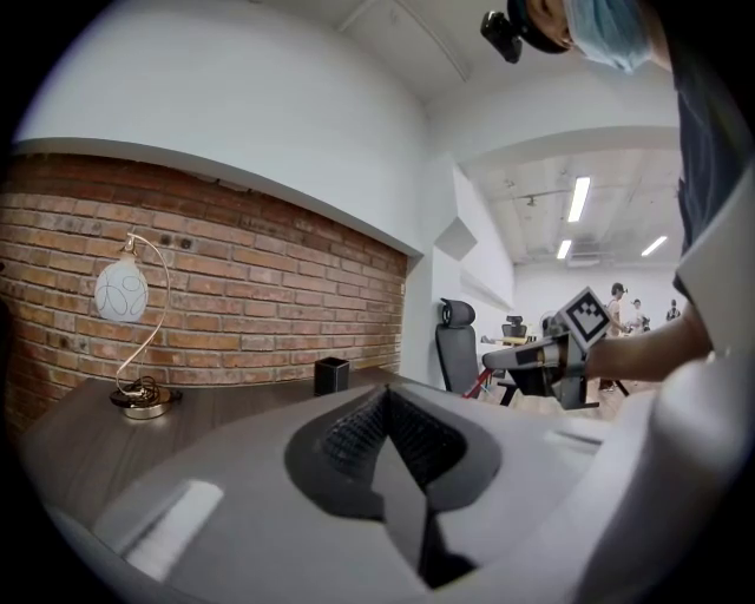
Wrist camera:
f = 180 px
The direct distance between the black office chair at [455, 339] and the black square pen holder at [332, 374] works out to 0.68 metres.
